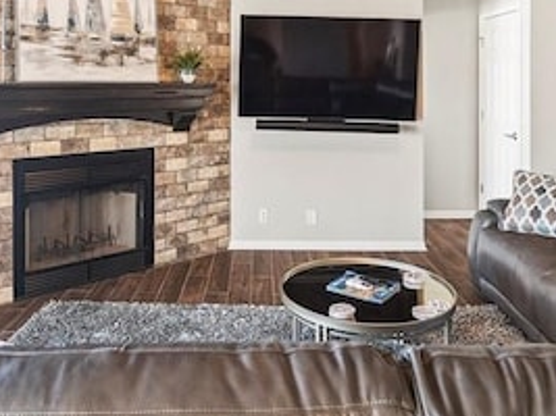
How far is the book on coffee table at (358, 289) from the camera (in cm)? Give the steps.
Opposite edges: (331, 280), (396, 294)
Physical span ≈ 31.1 cm
Span in the image = √((396 − 331)² + (294 − 280)²) = 66 px
Focal length ≈ 670 px
Distance from the camera = focal length × physical span ÷ span in the image = 670 × 31.1 ÷ 66 = 315.7 cm
